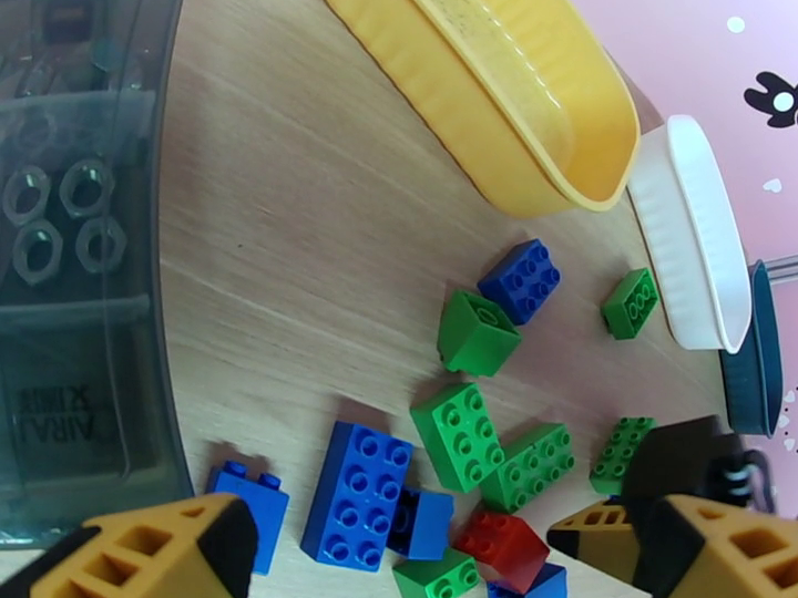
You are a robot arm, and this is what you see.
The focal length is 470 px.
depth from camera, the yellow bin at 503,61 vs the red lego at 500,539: farther
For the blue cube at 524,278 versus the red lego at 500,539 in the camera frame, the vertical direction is up.
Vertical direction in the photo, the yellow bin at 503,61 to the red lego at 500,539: down.
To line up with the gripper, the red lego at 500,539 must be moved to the left in this image.
